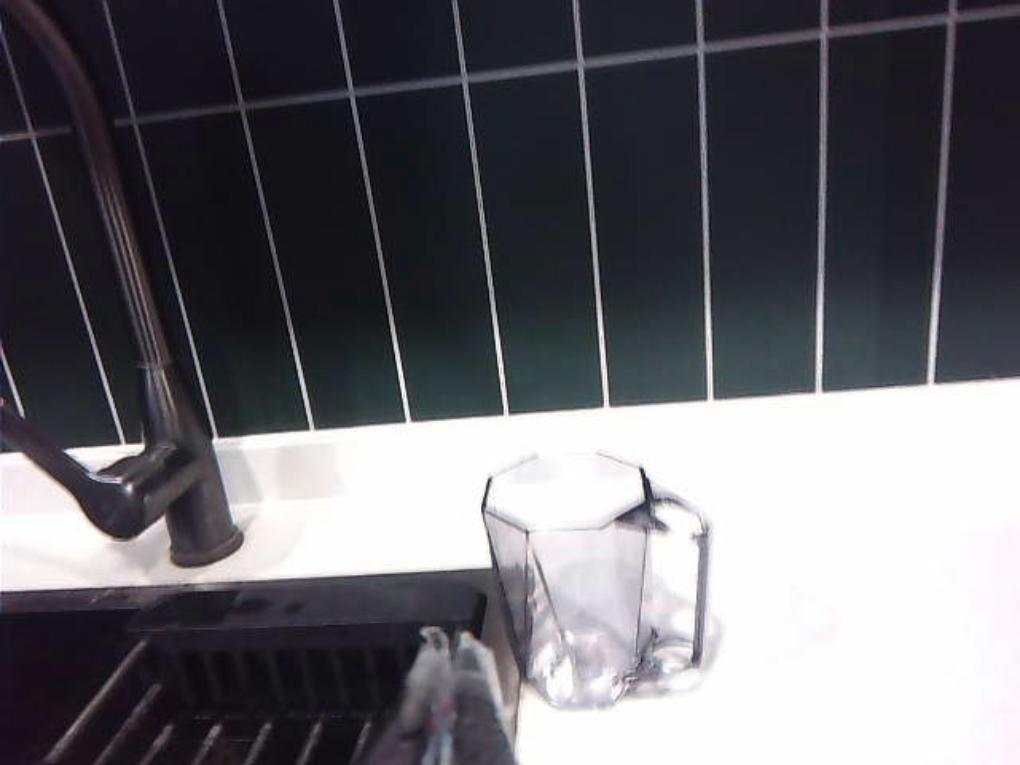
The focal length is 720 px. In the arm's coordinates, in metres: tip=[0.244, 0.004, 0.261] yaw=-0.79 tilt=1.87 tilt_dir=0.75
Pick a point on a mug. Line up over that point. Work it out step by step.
Mug: pixel (580, 574)
Where the gripper would land: below the image
Error right in the image ≈ 0.020 m
Error up in the image ≈ 0.202 m
Image right, in the arm's axes = (cos(yaw), sin(yaw)) = (cos(-0.79), sin(-0.79)) = (0.704, -0.710)
Image up, in the arm's axes = (-sin(yaw), cos(yaw)) = (0.710, 0.704)
Move = error right * image right + error up * image up = 0.020 * (0.704, -0.710) + 0.202 * (0.710, 0.704) = (0.158, 0.128) m
Goal = tip + move = (0.244, 0.004) + (0.158, 0.128) = (0.402, 0.132) m
Distance to move = sqrt(0.158^2 + 0.128^2) = 0.203 m
Lined up before the move (within 0.02 m)? 0.203 >= 0.02, so no
